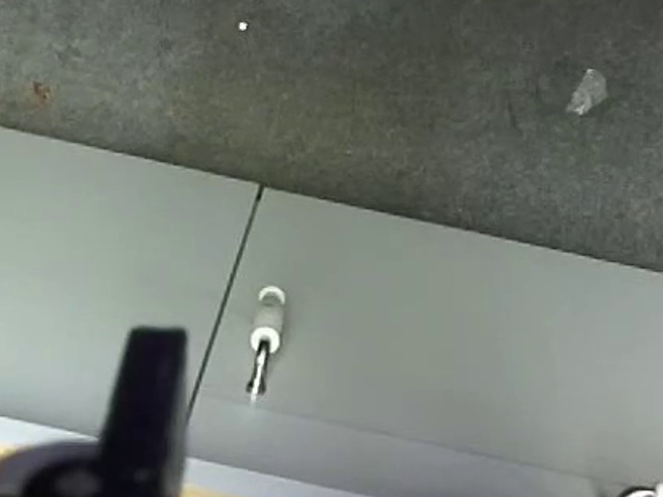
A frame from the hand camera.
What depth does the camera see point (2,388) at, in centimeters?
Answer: Point (2,388) sits 60.4 cm from the camera.
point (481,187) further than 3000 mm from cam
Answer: No.
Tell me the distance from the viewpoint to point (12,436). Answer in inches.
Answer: Point (12,436) lies at roughly 21.2 in from the camera.
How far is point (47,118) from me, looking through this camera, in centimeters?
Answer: From where the picture was taken, point (47,118) is about 137.0 cm away.
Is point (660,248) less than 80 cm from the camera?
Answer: No.
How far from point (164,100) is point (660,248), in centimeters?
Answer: Taking depth into account, point (660,248) and point (164,100) are 60.5 cm apart.
